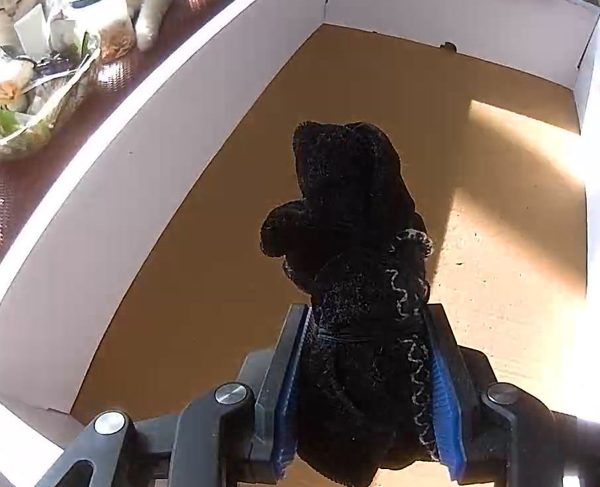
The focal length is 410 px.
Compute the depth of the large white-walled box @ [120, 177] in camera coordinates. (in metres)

0.216

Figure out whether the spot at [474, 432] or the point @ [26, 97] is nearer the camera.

spot at [474, 432]

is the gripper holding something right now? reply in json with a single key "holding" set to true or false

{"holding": true}

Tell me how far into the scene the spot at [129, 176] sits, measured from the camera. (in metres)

0.224

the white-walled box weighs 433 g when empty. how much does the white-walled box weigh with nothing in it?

433 g

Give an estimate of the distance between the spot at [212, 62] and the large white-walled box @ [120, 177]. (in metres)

0.107

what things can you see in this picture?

there's a dark, soft-looking object between two gripper jaws, a box with white walls and a brown floor, and some clear plastic packaging and other clutter at the top left.

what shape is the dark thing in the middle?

it's a long, lumpy shape with a rounded bump sticking out on its left side.

